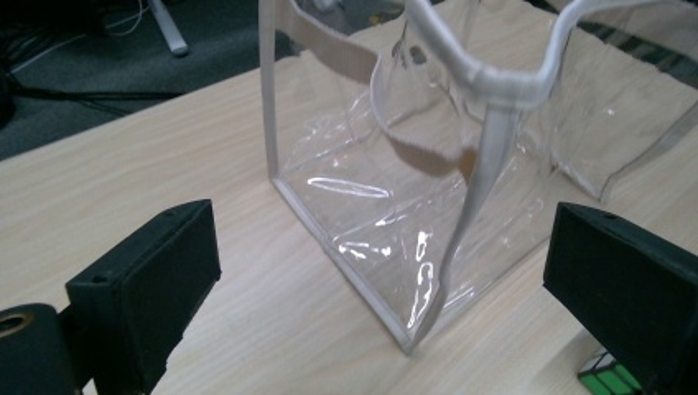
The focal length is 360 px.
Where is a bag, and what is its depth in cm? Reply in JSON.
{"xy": [446, 125], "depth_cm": 39.9}
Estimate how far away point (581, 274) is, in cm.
7.4
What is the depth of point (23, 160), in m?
0.36
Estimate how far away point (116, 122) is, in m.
0.39
